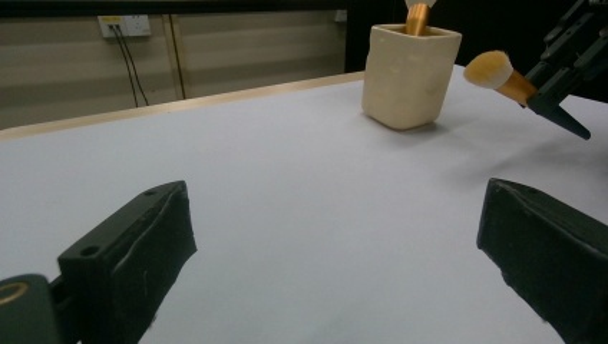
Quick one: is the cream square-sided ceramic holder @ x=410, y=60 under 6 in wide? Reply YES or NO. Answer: YES
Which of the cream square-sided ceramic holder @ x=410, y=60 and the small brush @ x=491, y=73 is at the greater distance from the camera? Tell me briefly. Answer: That's the cream square-sided ceramic holder.
